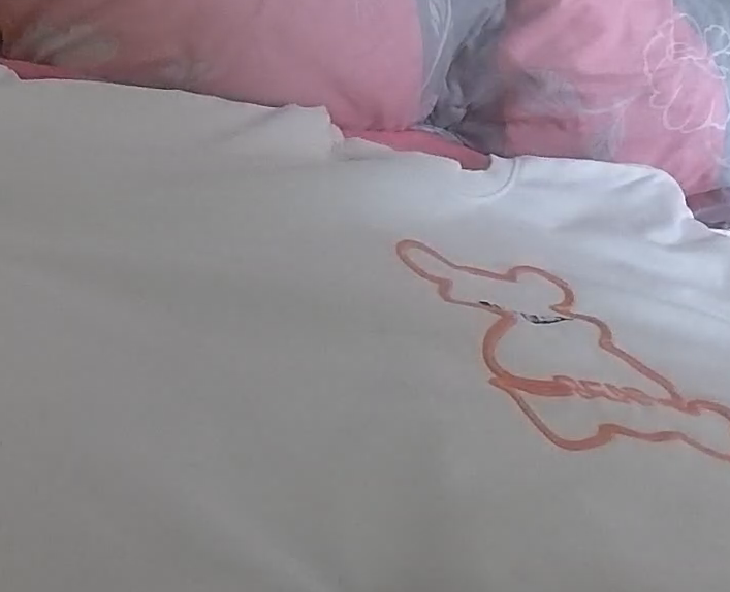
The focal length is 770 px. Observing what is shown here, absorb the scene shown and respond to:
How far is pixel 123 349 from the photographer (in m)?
0.198

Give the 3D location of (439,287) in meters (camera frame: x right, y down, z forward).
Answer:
(0.032, -0.004, 0.329)

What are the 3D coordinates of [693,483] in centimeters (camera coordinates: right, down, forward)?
(11.6, 6.5, 24.8)

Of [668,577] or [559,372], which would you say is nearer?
[668,577]

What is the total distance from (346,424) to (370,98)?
0.369 metres

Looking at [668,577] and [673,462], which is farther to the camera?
[673,462]

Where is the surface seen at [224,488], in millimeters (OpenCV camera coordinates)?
(-32, 41, 164)

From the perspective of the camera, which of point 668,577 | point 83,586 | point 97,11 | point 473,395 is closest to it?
point 83,586

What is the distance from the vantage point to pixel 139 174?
30.8 centimetres

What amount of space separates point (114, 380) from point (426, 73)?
1.415 feet

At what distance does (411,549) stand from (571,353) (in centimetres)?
17.0

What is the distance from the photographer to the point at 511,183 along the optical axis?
1.716 feet

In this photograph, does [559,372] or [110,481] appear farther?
[559,372]

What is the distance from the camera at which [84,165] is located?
0.292 metres

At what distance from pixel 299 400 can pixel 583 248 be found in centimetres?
32.6

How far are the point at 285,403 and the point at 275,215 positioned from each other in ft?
0.459

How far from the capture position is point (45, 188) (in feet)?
0.861

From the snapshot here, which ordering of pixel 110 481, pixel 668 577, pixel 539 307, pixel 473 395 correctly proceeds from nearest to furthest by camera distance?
pixel 110 481
pixel 668 577
pixel 473 395
pixel 539 307

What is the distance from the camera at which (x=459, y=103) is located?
627 mm

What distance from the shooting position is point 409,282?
1.056ft

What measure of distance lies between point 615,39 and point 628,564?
0.480 m

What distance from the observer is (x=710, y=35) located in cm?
58.6

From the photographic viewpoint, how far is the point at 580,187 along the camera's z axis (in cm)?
54.1
